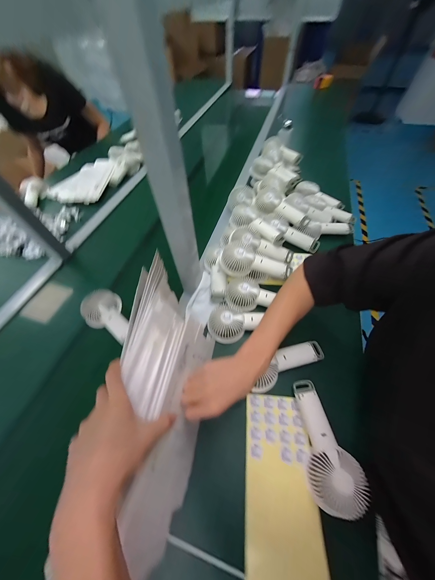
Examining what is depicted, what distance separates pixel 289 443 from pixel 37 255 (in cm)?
82.7

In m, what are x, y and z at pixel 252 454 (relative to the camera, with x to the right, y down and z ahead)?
(0.061, 0.289, 0.346)

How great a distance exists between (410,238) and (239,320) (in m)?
0.31

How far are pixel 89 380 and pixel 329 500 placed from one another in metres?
0.45

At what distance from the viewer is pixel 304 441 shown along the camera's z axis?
0.35 metres

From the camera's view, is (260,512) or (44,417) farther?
(44,417)

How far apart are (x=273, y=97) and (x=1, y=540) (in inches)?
90.72

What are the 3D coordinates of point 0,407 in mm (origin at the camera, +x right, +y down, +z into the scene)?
(-609, 328, 553)

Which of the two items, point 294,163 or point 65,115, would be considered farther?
point 65,115

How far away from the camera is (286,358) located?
40.5 cm

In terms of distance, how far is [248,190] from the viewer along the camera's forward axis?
0.68 metres

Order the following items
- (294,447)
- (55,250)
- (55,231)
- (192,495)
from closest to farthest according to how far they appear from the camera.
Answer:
(294,447) → (192,495) → (55,250) → (55,231)

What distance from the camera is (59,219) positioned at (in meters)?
0.68

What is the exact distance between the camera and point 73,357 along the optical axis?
0.40 metres

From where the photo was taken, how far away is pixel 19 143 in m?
1.36

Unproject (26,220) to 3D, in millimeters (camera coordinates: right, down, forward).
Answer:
(-465, -169, 482)

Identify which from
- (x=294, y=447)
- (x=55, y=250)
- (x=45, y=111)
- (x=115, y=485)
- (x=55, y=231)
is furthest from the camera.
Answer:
(x=45, y=111)

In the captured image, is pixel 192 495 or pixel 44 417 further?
pixel 44 417

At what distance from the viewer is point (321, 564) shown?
0.27 meters

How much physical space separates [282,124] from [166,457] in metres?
1.15

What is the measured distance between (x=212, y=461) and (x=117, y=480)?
36.2 cm

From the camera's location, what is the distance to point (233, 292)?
48.0 cm

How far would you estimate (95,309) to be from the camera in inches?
18.72
